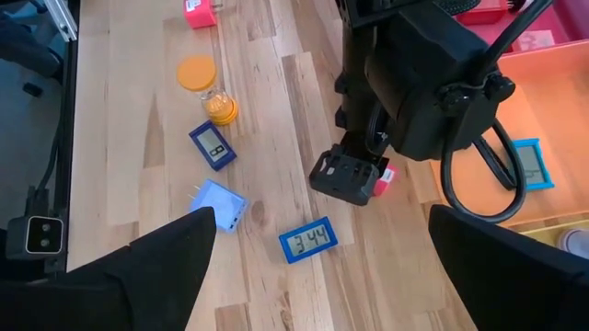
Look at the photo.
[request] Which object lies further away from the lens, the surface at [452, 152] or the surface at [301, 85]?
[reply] The surface at [301, 85]
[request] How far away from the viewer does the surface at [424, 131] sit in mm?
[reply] Approximately 174 millimeters
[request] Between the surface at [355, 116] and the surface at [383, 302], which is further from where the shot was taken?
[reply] The surface at [383, 302]
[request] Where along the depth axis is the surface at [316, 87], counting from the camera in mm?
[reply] Approximately 421 millimeters
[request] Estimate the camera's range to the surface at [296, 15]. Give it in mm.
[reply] Approximately 462 millimeters
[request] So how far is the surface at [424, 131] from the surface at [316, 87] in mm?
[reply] Approximately 268 millimeters
